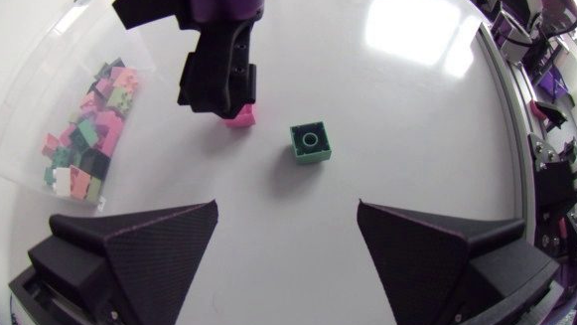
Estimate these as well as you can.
1. In terms of distance from the camera, does the surface at <283, 140> exceed the surface at <336, 279>? Reply YES or NO.
YES.
2. Is the surface at <255, 118> out past 20 inches from the camera? Reply YES or NO.
NO.
3. the surface at <166, 28> vs the surface at <386, 84>, which is further away
The surface at <166, 28>.
4. Which is farther away in this picture, the surface at <136, 87> or the surface at <417, 128>?
The surface at <136, 87>.
